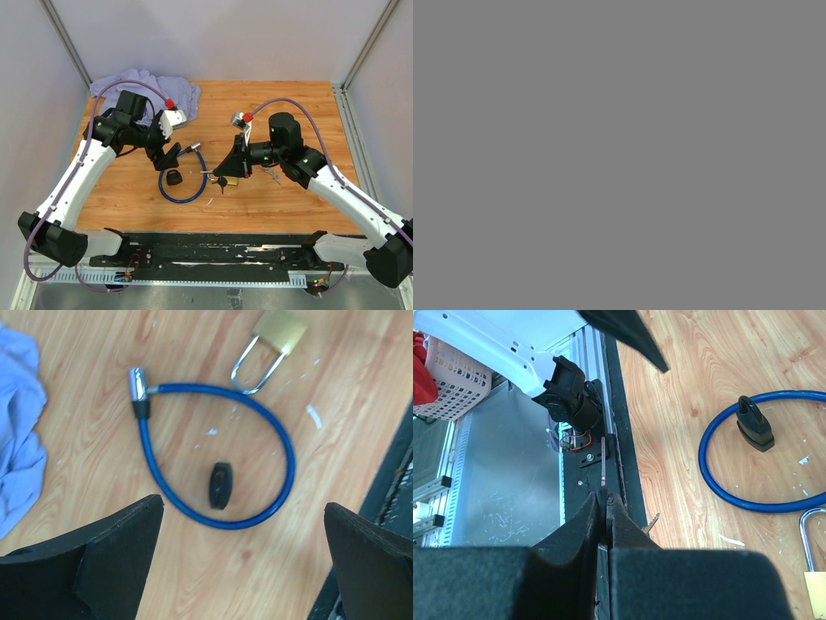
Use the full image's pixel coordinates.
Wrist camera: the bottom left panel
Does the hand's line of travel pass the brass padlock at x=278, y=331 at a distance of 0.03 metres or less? no
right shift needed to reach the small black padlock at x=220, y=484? no
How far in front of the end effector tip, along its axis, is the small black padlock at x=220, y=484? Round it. 0.11 metres
